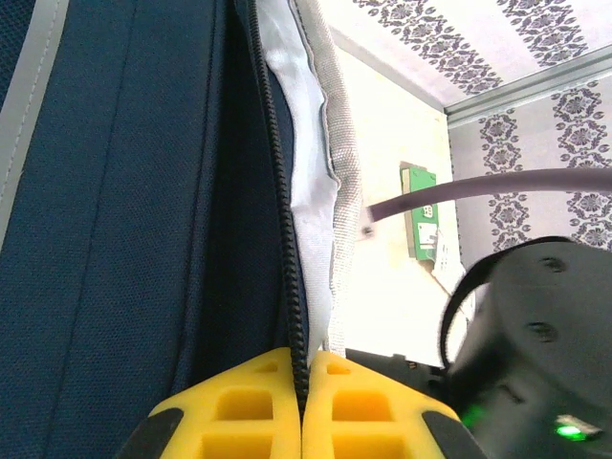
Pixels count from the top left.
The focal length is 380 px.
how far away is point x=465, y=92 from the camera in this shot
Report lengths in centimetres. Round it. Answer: roughly 76 centimeters
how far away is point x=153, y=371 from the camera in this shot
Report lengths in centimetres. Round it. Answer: roughly 10 centimeters
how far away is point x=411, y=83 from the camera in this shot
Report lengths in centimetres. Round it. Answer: roughly 68 centimeters
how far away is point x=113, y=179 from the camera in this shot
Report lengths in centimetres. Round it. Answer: roughly 11 centimeters
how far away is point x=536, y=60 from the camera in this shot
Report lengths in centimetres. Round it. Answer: roughly 66 centimeters
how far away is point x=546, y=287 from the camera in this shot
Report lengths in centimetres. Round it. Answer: roughly 11 centimeters
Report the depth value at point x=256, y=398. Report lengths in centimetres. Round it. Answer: roughly 7 centimeters
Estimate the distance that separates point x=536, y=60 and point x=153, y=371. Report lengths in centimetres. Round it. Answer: roughly 80 centimeters
